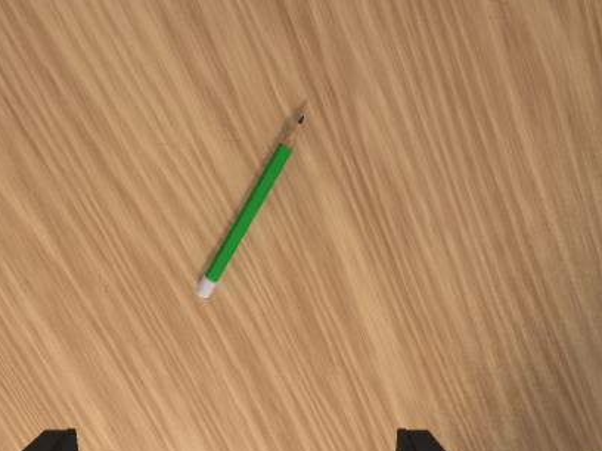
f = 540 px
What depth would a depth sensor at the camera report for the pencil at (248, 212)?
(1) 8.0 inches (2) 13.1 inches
(2)
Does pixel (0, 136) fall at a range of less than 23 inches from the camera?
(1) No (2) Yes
(2)
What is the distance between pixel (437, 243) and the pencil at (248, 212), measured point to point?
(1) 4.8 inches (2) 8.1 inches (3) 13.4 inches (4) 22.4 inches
(1)
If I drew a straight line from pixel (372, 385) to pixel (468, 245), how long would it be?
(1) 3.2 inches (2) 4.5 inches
(2)
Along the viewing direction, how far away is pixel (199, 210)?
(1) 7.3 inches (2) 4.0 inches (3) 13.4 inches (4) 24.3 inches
(3)
